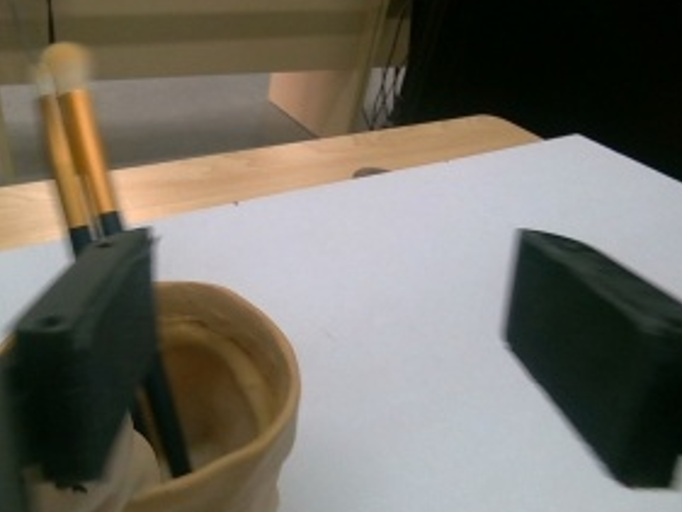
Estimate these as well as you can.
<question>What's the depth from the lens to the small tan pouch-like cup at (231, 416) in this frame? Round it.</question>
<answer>Around 16 centimeters.</answer>
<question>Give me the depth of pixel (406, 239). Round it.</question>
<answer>Estimated at 34 centimeters.</answer>
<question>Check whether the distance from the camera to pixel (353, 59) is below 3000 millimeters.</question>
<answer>Yep.</answer>
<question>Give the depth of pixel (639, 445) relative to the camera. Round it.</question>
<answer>Depth: 7 centimeters.</answer>
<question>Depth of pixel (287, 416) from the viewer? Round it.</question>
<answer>12 centimeters, roughly.</answer>
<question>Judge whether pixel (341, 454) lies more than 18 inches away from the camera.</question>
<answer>Nope.</answer>
